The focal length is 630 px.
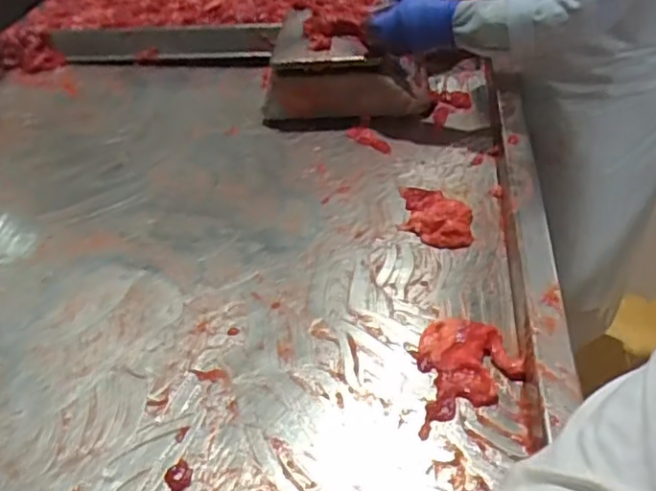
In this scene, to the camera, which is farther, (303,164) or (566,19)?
(303,164)

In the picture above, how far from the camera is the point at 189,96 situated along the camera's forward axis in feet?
3.851

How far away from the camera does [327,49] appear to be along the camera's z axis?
0.997 m

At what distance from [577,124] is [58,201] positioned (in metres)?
0.865

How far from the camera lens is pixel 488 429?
0.606 meters

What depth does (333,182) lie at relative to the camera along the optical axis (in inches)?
36.34

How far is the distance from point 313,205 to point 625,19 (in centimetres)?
50.5

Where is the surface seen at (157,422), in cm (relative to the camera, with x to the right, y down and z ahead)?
(-17.7, 18.3, 64.9)

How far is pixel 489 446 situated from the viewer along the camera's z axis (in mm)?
594

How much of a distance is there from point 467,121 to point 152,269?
0.543m

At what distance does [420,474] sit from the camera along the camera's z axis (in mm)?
576

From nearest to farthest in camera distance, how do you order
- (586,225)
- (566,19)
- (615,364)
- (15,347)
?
(15,347) < (566,19) < (586,225) < (615,364)

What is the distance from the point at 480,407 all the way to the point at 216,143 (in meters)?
0.645

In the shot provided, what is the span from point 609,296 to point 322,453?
93.8cm

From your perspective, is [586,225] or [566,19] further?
[586,225]

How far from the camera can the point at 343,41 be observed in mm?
1001

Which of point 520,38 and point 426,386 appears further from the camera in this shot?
point 520,38

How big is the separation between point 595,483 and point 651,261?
1.122m

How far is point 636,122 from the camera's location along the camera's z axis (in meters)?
1.055

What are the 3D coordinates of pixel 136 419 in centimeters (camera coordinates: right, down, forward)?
(-20.0, 18.2, 65.6)

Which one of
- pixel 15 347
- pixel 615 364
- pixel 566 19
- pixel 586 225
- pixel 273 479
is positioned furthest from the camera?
pixel 615 364

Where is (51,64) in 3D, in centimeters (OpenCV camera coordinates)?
(-57.0, -37.2, 128.9)

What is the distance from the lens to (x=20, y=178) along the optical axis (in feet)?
3.451
